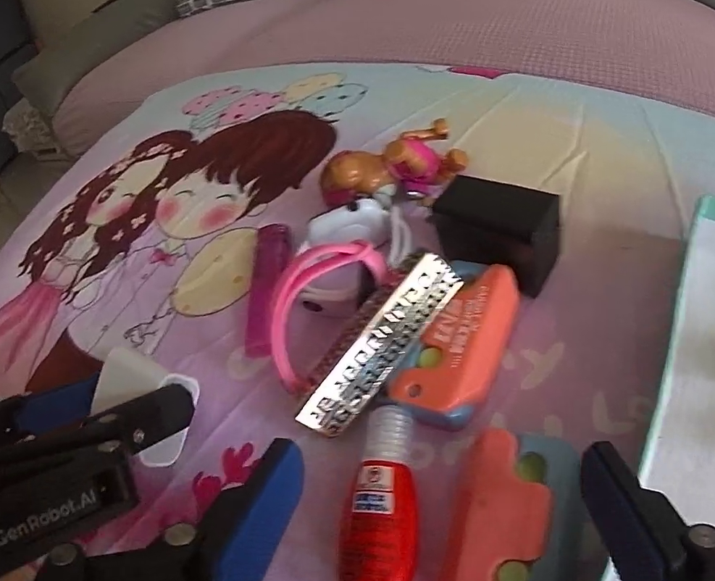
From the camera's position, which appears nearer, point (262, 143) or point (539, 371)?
point (539, 371)

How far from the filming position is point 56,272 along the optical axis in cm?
31.4

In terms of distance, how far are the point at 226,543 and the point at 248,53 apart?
0.641m

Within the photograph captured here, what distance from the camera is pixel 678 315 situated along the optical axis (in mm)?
126

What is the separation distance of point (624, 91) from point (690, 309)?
249 mm

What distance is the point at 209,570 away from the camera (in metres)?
0.066

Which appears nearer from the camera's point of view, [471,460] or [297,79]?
[471,460]

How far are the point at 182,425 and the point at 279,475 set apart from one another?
86mm

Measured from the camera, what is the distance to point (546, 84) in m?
0.303

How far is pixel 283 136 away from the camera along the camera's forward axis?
0.324 metres

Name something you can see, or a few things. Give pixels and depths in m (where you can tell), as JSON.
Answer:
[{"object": "orange case", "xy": [466, 350], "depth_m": 0.159}, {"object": "teal-rimmed white tray", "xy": [684, 322]}, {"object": "red glue bottle", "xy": [376, 532], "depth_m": 0.128}, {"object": "patterned harmonica", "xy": [379, 350], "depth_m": 0.162}, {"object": "toy dog", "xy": [401, 162], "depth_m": 0.213}, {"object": "black charger", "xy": [495, 227], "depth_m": 0.170}]

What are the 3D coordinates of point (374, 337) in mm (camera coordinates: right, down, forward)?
(6, 17, 160)

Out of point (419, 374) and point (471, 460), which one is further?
point (419, 374)

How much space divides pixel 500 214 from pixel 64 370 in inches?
10.64

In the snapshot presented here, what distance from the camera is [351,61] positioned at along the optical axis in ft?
1.416

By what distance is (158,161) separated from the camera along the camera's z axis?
362 millimetres

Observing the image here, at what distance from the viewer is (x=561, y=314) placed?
0.176 meters

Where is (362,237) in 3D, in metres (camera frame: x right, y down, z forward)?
(0.002, -0.026, 0.216)
